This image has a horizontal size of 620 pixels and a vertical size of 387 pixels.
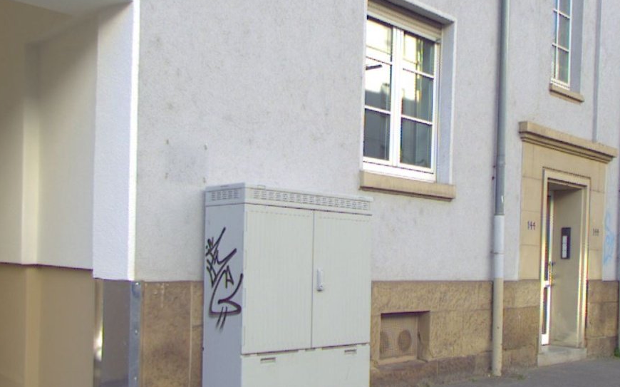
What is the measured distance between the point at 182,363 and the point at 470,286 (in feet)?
12.7

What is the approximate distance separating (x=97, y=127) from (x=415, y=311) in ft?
12.7

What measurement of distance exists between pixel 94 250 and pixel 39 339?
147 cm

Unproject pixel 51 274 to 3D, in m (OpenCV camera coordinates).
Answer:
(-2.28, 0.69, 6.18)

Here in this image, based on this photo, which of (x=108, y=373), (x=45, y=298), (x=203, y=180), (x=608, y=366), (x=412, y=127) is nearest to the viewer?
(x=108, y=373)

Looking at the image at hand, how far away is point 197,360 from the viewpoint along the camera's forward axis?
5.37 metres

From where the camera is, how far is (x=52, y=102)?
6146mm

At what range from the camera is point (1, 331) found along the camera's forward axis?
6.65m

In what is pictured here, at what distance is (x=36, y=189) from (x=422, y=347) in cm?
416

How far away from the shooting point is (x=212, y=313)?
5356mm

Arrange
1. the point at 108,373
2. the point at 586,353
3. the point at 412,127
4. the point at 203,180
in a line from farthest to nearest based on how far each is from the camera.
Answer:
the point at 586,353
the point at 412,127
the point at 203,180
the point at 108,373

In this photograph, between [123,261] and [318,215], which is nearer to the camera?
[123,261]

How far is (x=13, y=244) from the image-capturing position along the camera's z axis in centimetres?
629

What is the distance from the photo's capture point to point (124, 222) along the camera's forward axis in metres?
5.14

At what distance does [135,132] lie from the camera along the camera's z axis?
5163mm

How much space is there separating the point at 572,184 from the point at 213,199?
258 inches

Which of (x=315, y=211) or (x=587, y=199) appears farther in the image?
(x=587, y=199)

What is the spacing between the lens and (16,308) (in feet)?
21.0

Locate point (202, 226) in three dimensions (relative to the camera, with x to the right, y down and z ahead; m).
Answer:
(-0.84, 0.25, 5.51)

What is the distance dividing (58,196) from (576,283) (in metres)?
7.30

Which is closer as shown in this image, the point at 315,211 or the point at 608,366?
the point at 315,211

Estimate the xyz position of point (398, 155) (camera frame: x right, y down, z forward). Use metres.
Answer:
(0.92, -0.37, 7.47)

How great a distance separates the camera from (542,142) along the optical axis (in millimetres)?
9173
